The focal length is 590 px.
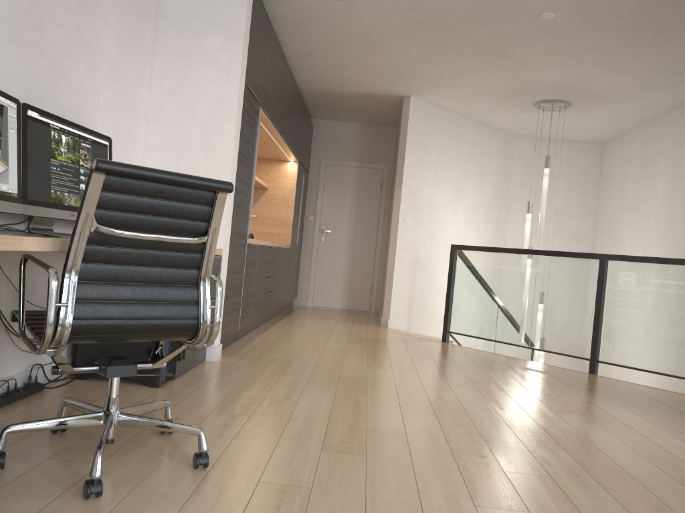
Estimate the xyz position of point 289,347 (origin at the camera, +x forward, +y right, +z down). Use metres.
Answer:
(4.79, -0.42, 0.74)

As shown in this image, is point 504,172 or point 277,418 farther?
point 504,172

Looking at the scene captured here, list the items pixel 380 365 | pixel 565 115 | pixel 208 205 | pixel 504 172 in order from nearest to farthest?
pixel 208 205 → pixel 380 365 → pixel 565 115 → pixel 504 172

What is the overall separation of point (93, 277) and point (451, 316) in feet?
15.2

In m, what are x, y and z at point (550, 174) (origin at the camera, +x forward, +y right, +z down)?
(8.37, 2.94, -1.17)

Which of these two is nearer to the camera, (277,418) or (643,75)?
(277,418)

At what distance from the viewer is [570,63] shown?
17.5 feet

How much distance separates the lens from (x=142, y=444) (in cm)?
223

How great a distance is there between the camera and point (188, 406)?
2.81 meters

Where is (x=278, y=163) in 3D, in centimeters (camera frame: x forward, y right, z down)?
(730, -79, -115)

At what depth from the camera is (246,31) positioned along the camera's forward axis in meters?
4.00

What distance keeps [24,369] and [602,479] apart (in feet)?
8.48

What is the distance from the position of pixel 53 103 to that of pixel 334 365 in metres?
2.42

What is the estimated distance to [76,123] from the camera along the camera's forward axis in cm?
281

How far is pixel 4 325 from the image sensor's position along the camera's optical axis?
2.58 metres

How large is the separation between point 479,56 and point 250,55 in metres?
2.27

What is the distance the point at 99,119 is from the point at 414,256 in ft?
14.6

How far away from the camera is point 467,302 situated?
5.88 m

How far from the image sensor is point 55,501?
1.70 meters

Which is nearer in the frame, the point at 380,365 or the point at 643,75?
the point at 380,365

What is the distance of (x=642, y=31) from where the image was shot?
452cm

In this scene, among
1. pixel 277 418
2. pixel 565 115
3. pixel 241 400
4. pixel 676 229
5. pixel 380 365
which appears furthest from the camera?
pixel 565 115

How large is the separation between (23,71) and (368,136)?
6.24m
